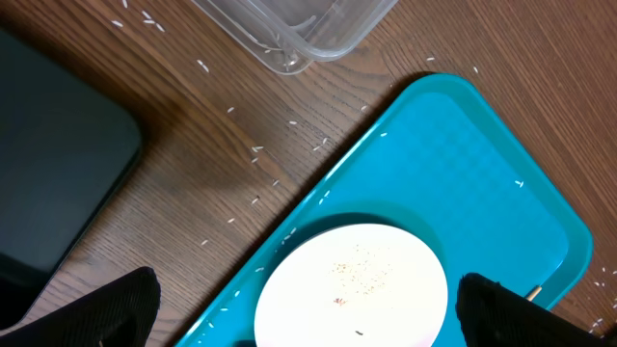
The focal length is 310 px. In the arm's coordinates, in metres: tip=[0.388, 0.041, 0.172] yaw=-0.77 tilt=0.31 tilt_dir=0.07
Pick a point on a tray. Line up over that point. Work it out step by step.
Tray: at (438, 176)
Going straight down, the gripper lands at: (263, 168)
Gap right in the picture ≈ 0.162 m
Gap up in the picture ≈ -0.012 m
Picture right, in the arm's axes = (cos(yaw), sin(yaw)) = (cos(-0.77), sin(-0.77)) = (0.718, -0.696)
Picture up, in the arm's axes = (-sin(yaw), cos(yaw)) = (0.696, 0.718)
Move = gap right × picture right + gap up × picture up = 0.162 × (0.718, -0.696) + (-0.012) × (0.696, 0.718) = (0.108, -0.121) m
Target = tip + move = (0.388, 0.041) + (0.108, -0.121) = (0.496, -0.080) m
Distance to move = √(0.108² + (-0.121)²) = 0.162 m
Lined up to begin with (within 0.02 m)? 0.162 ≥ 0.02, so no
